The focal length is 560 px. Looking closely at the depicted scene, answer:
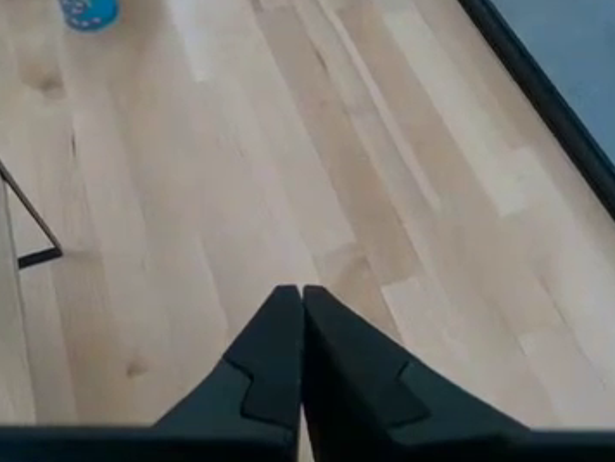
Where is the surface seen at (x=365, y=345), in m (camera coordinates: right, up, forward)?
(0.008, -0.016, 0.083)

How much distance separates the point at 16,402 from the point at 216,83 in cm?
40.9

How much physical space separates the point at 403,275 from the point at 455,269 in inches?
1.93

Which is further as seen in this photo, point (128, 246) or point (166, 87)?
point (166, 87)

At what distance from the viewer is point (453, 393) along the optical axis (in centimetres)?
7.0

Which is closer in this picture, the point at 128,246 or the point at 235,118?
the point at 128,246

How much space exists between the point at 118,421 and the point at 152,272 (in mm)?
133

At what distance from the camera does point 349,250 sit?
1.764 feet

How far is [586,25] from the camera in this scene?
6.250 ft

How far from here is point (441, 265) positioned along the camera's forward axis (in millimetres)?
539

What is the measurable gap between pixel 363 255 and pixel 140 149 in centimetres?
25.1

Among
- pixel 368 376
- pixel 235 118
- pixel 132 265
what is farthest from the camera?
pixel 235 118

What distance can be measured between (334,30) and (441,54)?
0.412ft

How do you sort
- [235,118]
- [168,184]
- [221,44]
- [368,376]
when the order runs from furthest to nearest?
[221,44] → [235,118] → [168,184] → [368,376]

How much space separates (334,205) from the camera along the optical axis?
55.8cm

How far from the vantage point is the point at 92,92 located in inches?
23.39

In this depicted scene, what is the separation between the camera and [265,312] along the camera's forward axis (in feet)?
0.308

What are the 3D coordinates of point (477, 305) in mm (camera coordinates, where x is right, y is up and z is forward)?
(150, -66, 525)

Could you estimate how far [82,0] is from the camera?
1.958 feet

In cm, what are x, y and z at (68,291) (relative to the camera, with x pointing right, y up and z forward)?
(-22.0, -5.6, 49.2)

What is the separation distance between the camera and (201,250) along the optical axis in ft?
1.716

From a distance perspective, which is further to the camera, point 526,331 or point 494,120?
point 494,120

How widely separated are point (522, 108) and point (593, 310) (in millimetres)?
227
